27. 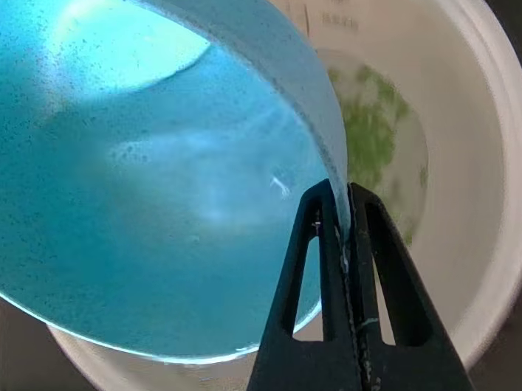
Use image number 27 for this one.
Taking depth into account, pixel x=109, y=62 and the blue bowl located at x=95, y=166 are 1.3 inches apart.
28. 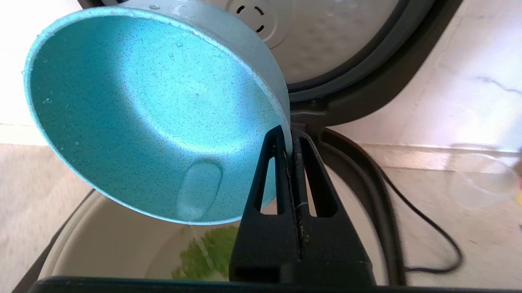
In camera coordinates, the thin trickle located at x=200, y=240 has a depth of 10.6 inches.
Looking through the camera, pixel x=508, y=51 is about 11.9 inches away.
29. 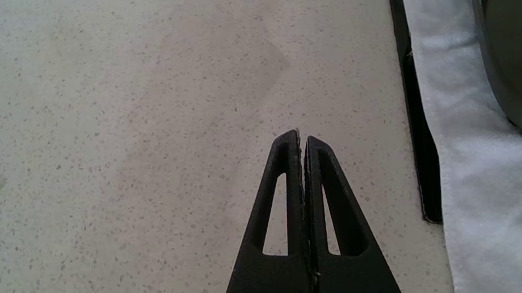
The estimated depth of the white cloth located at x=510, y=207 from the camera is 12.1 inches.
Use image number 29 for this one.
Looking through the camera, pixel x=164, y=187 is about 13.2 inches away.
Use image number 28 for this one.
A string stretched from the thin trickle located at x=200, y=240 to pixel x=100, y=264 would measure 3.7 inches.
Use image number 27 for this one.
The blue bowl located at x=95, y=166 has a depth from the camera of 6.2 inches.
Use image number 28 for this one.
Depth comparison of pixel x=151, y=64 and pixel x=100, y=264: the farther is pixel x=100, y=264.
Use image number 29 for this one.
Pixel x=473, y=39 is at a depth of 15.5 inches.
